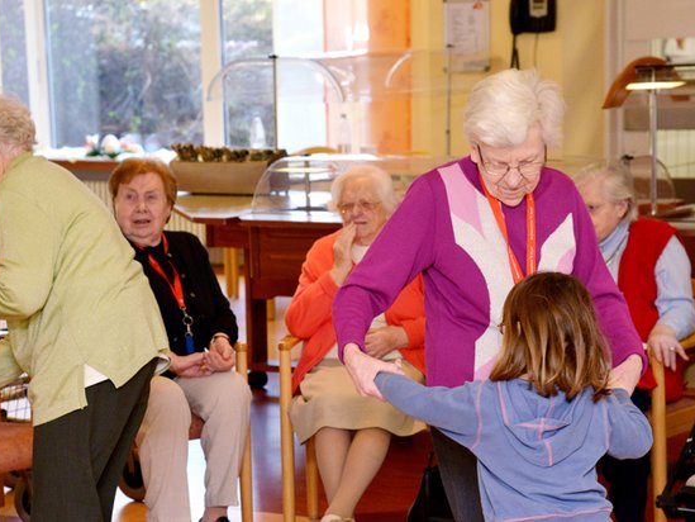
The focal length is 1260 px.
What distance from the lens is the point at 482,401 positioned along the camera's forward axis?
2.21 meters

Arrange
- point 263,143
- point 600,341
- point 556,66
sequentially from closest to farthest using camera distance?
point 600,341
point 556,66
point 263,143

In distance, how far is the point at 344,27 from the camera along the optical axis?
326 inches

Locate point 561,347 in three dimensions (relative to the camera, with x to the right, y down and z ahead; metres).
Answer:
(0.37, 0.15, 2.17)

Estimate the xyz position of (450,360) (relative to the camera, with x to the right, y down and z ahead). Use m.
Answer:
(0.19, 0.19, 2.37)

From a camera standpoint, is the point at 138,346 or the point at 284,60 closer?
the point at 138,346

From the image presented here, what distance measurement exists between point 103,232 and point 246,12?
741 centimetres

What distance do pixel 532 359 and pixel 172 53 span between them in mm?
8337

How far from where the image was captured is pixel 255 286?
533 centimetres

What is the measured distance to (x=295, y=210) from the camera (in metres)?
5.48

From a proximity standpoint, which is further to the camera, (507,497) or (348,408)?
(348,408)

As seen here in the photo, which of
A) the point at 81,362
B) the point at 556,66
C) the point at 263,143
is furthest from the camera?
the point at 263,143

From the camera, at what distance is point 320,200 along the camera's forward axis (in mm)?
5549

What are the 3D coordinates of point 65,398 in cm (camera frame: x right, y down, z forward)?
(-59, 28, 264)

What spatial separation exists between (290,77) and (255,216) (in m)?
2.39

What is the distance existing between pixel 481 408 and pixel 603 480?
2.02 m

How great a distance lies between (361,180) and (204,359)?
75 centimetres

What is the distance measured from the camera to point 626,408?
2265 millimetres

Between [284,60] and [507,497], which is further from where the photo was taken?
[284,60]

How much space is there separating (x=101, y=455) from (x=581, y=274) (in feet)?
3.61

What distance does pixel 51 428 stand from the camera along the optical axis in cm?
266

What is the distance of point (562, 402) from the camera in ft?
7.26

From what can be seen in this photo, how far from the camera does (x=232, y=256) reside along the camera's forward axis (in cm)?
802
